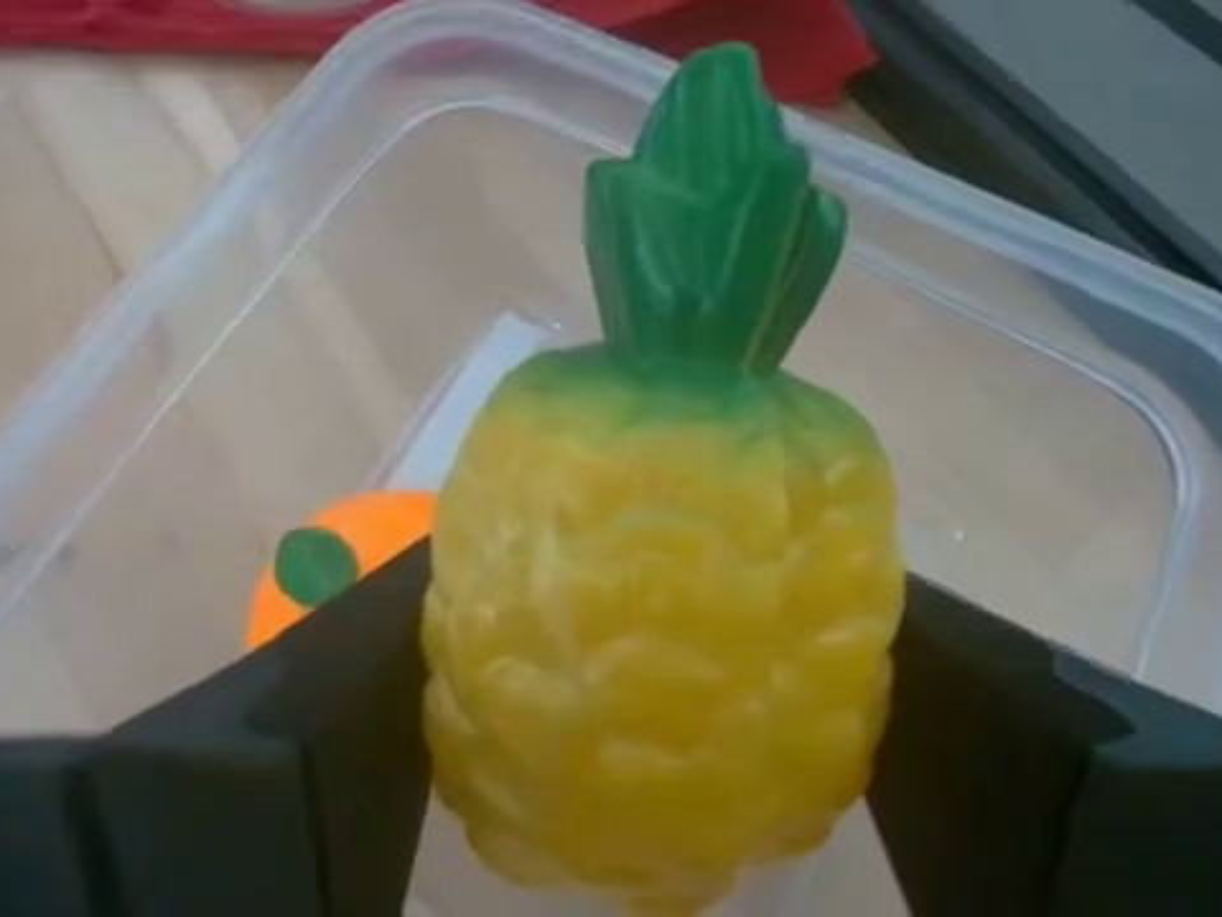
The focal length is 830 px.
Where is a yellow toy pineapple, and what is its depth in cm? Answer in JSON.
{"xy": [663, 638], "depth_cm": 6.9}
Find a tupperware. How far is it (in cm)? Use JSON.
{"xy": [1172, 383], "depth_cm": 13.0}
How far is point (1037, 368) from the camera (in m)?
0.195
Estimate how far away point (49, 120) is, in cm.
23.5
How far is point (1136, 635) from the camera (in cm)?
17.2
